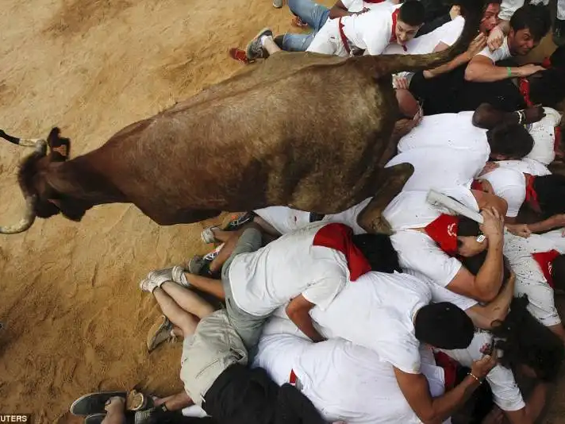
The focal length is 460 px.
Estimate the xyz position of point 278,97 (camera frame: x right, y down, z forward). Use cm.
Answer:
(-3, -72, 292)

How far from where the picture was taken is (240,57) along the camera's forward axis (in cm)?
588

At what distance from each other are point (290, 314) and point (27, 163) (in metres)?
2.28

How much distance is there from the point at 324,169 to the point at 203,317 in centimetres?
192

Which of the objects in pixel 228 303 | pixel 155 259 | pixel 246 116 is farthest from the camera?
pixel 155 259

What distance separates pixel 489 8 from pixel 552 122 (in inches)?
65.4

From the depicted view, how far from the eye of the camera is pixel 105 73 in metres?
6.31

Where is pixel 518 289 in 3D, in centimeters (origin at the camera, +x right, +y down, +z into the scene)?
(181, 59, 351)

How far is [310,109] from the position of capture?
2.90 m

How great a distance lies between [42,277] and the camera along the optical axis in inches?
194

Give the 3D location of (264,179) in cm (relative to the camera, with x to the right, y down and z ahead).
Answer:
(-12, -22, 311)

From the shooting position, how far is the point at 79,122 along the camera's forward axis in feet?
19.5

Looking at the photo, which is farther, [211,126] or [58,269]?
[58,269]

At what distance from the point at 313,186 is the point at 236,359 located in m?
1.50

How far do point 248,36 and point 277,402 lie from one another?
4769 mm

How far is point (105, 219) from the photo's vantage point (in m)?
5.13

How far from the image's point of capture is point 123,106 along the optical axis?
5.95 meters

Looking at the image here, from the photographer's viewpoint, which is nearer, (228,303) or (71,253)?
(228,303)

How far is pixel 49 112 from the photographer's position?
20.1ft

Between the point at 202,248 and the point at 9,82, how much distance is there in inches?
160

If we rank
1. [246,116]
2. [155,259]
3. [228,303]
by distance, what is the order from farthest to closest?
[155,259], [228,303], [246,116]

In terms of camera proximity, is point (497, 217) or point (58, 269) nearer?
point (497, 217)

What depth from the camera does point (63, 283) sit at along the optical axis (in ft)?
15.9
